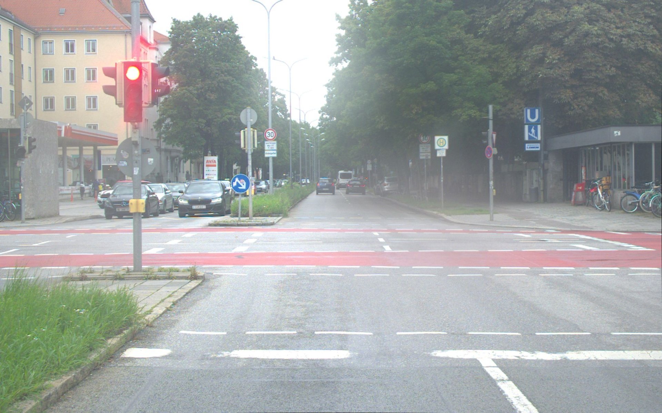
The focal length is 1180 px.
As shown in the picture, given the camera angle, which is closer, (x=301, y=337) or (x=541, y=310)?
(x=301, y=337)

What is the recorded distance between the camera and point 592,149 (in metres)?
50.7

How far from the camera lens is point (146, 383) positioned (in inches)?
334

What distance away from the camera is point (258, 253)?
75.9ft

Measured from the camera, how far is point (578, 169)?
2143 inches

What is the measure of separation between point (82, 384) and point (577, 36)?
188 ft

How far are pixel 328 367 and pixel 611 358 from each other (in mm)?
2447

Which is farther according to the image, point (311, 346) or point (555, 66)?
point (555, 66)

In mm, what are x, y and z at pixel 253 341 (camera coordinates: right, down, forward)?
(-674, 1251, 10652)

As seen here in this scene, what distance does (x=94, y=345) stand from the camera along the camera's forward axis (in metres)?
8.88

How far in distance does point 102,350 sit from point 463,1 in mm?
52223

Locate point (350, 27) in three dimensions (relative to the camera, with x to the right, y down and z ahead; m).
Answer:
(1.43, -11.81, 79.91)

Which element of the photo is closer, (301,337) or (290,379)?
(290,379)

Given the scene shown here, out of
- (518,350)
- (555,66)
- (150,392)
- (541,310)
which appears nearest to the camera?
(150,392)

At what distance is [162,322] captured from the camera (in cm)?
1137

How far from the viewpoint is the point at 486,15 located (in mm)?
57898

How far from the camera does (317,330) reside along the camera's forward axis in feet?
38.2

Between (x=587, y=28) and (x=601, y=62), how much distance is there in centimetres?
195

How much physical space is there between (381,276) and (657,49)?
39830 mm

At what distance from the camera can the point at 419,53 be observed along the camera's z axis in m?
53.6

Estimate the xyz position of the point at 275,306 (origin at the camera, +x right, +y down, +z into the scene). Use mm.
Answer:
(-616, 1200, 13714)

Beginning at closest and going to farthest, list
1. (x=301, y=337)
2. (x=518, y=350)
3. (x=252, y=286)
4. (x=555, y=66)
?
1. (x=518, y=350)
2. (x=301, y=337)
3. (x=252, y=286)
4. (x=555, y=66)

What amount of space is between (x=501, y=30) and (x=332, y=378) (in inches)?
1929
